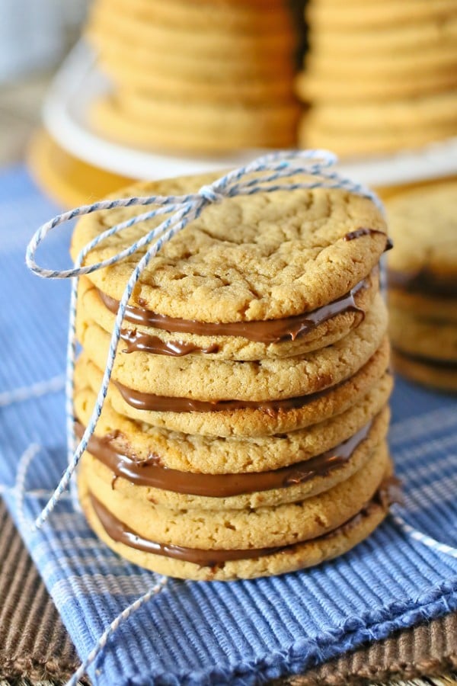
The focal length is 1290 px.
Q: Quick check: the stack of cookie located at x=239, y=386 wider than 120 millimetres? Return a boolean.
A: False
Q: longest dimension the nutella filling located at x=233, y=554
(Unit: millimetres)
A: 69 millimetres.
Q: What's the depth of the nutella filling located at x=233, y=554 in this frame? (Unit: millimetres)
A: 309 millimetres.
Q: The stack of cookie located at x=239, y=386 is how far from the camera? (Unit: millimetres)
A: 290 millimetres.
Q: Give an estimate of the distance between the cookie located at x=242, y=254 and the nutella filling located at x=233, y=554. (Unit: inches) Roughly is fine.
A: 3 inches.
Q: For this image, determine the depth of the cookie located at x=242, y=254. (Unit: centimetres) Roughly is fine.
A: 30 centimetres.
